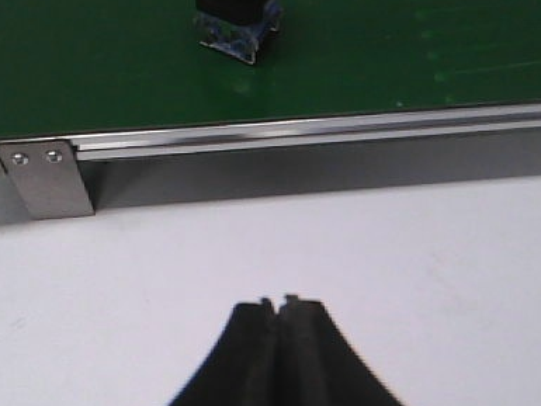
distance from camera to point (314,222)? About 384 mm.
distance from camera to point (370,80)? About 347 mm.
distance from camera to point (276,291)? About 361 mm.
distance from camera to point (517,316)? About 357 mm.
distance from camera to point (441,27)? About 368 mm.
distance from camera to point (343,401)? About 84 mm.
